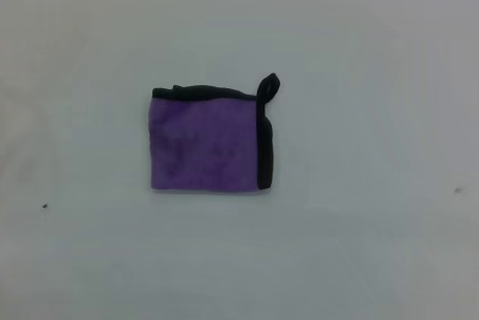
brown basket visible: no
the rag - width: 11.8 cm
